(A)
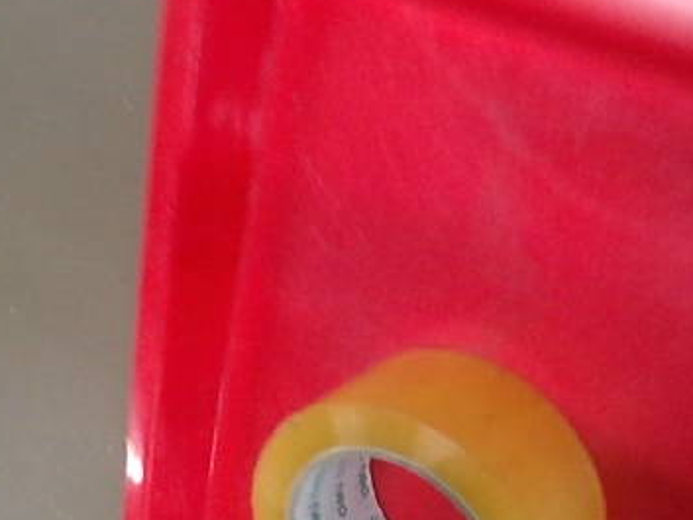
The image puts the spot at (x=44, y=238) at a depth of 0.38 meters.
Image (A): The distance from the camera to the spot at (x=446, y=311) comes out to 0.26 meters.
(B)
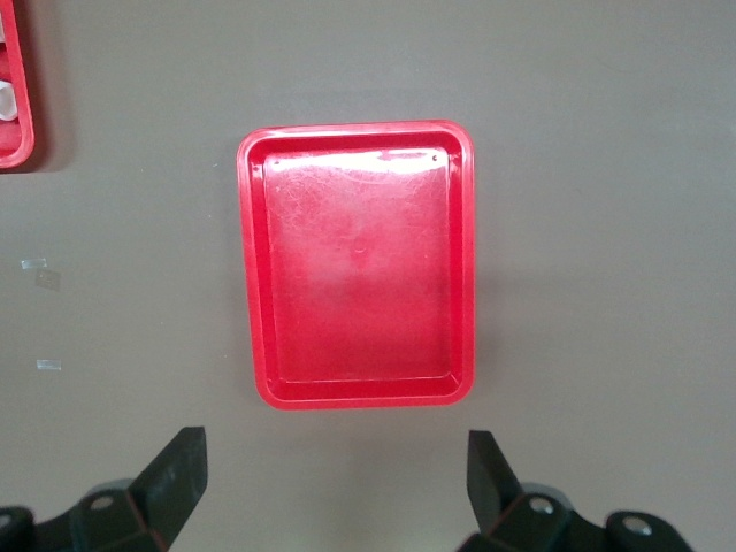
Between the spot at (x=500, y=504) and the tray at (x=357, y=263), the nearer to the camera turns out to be the spot at (x=500, y=504).
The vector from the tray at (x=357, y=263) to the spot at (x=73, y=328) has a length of 0.37 meters.
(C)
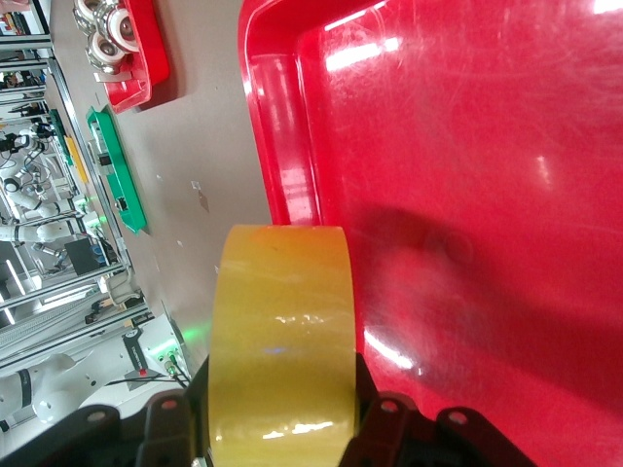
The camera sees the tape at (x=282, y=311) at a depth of 0.12 meters.
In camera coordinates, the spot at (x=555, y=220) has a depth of 0.14 meters.
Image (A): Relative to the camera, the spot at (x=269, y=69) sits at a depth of 0.27 meters.
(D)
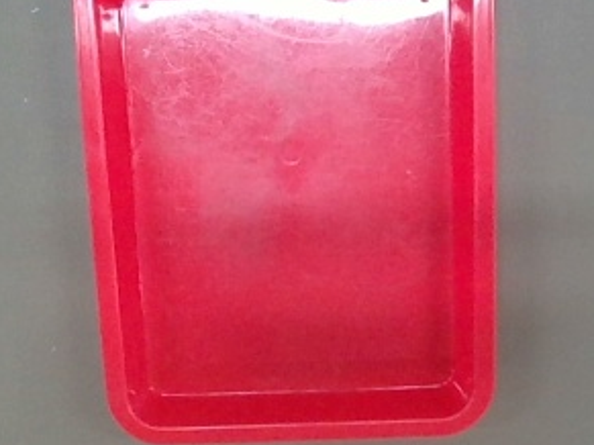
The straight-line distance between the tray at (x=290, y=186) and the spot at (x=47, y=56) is 0.19 meters.
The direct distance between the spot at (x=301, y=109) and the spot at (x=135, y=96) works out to 0.11 meters.
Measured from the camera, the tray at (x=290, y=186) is 0.54 meters away.
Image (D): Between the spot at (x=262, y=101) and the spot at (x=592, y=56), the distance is 0.22 meters.
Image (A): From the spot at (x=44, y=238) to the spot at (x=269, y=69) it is 0.17 meters.
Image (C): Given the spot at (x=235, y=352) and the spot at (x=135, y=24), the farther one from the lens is the spot at (x=135, y=24).
